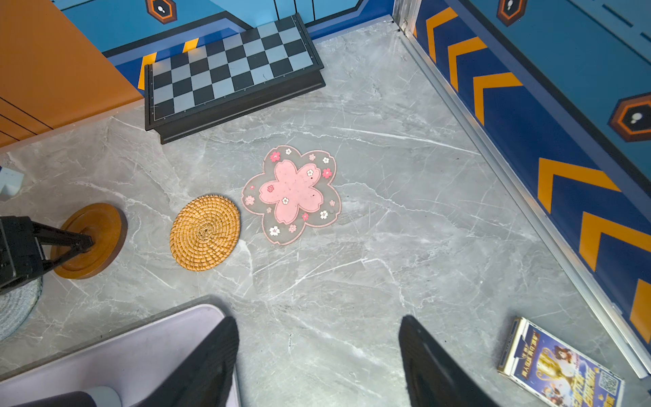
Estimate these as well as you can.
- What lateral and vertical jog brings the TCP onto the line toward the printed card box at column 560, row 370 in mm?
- 242 millimetres to the right and 159 millimetres down
